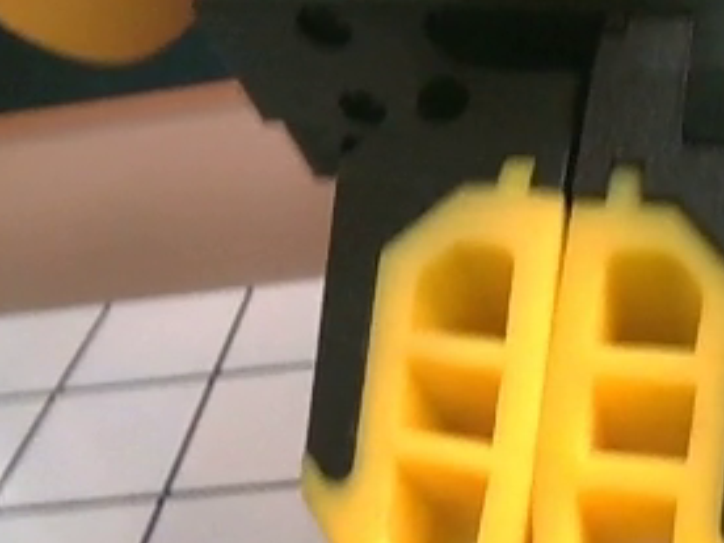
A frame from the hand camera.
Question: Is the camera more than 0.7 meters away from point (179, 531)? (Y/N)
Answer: N

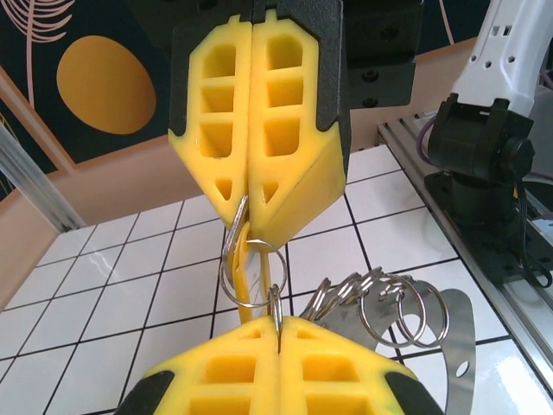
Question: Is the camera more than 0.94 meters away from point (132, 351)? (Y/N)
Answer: N

